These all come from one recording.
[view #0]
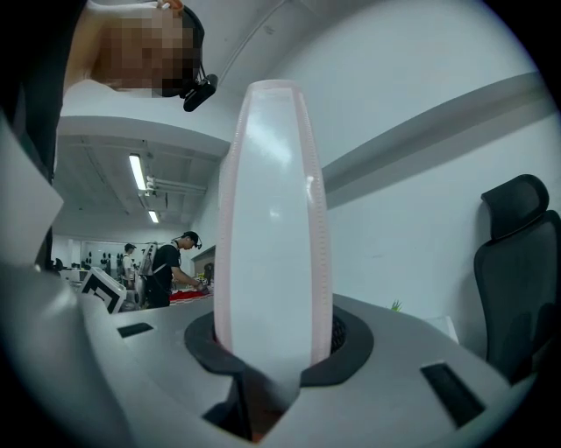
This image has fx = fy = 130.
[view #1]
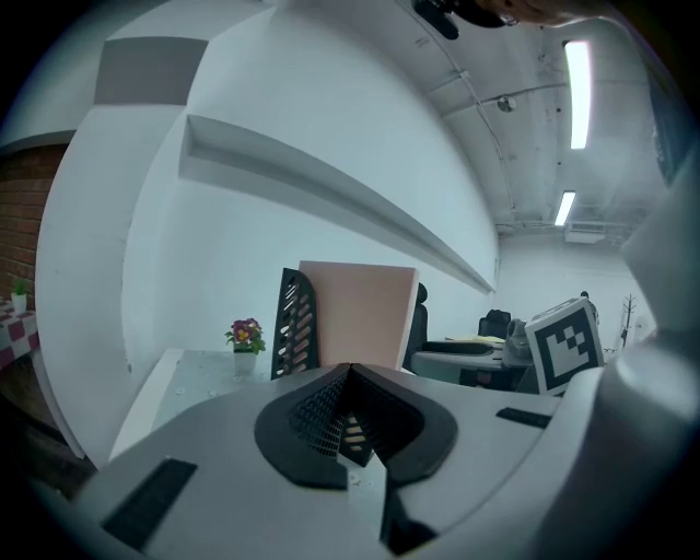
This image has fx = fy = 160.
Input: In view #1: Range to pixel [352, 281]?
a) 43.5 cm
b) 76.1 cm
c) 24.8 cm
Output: c
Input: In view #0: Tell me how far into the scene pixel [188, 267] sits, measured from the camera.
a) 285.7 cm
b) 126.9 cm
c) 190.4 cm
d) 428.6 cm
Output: d
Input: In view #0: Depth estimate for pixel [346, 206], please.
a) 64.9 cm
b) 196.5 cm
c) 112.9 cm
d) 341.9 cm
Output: a
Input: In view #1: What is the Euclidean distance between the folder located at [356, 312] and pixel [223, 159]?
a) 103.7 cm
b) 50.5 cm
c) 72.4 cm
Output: c
